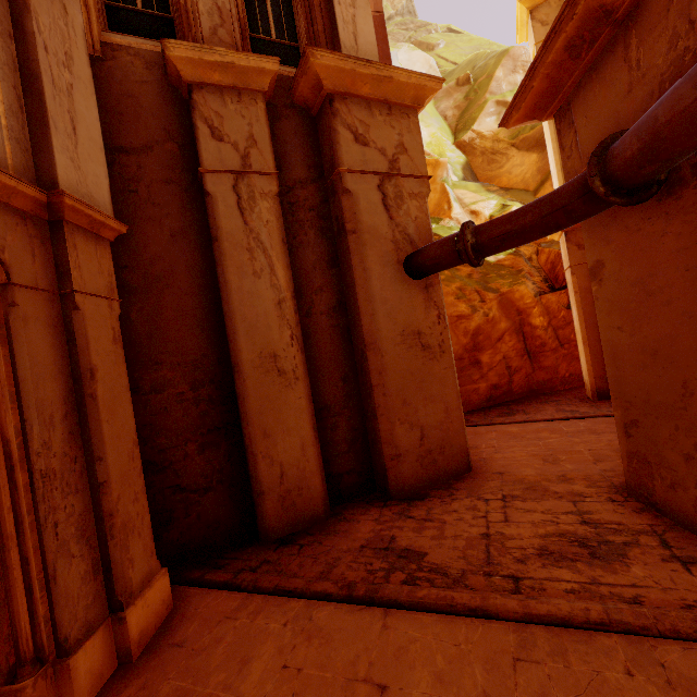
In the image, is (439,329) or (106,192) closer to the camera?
(106,192)

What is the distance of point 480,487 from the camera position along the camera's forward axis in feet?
19.6

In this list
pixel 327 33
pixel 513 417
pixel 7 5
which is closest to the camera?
pixel 7 5

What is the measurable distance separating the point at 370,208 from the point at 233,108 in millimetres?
2696

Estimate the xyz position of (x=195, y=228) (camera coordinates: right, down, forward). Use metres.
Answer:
(-2.45, -1.92, 5.57)

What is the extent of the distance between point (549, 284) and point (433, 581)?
1392 cm

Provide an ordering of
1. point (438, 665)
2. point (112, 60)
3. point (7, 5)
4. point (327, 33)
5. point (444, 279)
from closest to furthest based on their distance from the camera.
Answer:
point (438, 665) < point (7, 5) < point (112, 60) < point (327, 33) < point (444, 279)

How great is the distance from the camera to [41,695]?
279 cm

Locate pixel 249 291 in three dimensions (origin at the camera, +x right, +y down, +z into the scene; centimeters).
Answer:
(-155, -90, 549)

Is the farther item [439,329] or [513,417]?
[513,417]

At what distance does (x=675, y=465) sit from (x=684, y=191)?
2988 mm

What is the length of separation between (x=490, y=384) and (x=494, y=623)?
982 cm

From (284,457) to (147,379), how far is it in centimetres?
236

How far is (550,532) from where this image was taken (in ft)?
14.4

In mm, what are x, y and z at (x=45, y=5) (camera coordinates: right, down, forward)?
(-3174, -3584, 3646)

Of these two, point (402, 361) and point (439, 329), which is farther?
point (439, 329)

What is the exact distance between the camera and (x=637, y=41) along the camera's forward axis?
3.60m

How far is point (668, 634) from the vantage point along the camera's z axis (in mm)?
2777

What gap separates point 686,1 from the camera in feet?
10.00

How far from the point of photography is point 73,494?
10.7ft

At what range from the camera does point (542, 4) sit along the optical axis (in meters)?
10.4

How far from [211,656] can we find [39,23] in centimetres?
650

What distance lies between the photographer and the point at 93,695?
10.1ft
